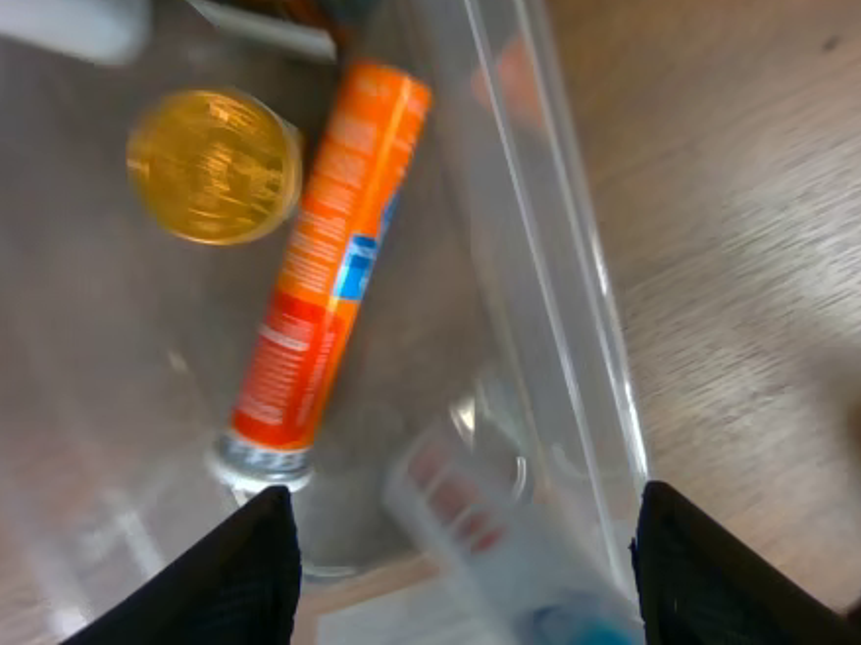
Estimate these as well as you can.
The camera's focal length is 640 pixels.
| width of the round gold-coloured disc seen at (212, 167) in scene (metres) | 0.042 |
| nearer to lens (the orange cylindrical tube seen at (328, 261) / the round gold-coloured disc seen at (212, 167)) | round gold-coloured disc |
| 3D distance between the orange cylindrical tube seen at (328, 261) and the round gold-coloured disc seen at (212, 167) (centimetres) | 4.6 |
